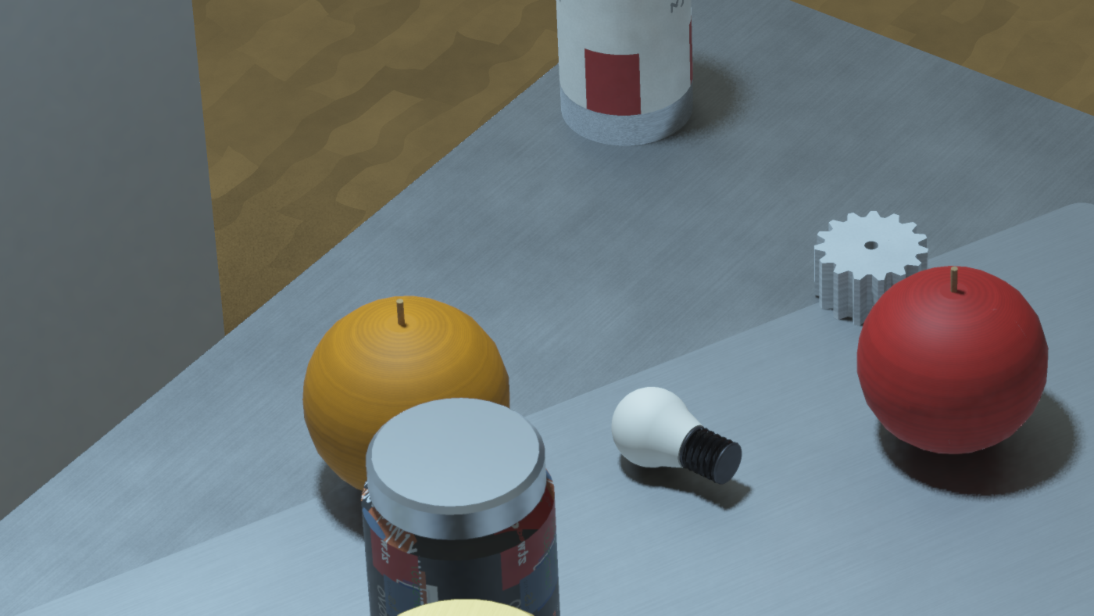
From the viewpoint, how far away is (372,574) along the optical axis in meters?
1.653

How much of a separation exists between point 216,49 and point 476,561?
1703 mm

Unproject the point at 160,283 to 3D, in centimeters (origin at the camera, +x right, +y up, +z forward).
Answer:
(-18.7, 1.2, 235.2)

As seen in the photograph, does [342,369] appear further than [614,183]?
No

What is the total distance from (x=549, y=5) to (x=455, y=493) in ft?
5.657

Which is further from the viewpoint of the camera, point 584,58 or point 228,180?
point 228,180

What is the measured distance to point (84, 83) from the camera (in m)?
2.242

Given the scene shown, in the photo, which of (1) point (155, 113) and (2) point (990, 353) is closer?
(2) point (990, 353)

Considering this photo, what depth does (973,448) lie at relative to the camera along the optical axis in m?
1.771

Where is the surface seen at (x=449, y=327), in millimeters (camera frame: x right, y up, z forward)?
(-35, -7, 1754)

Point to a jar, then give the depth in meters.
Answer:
[459, 510], 1.614 meters

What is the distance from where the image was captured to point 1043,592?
1730 millimetres

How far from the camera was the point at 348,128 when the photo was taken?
3219 millimetres

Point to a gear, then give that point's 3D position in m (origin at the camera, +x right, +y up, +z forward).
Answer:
(865,262), at (0.121, 0.017, 1.847)

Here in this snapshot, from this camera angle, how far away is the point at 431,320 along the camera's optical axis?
1754mm

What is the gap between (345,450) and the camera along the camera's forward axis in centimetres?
174.8

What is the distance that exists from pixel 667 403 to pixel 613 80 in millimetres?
200

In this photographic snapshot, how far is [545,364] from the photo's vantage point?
6.046ft

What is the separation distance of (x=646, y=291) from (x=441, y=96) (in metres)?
1.379
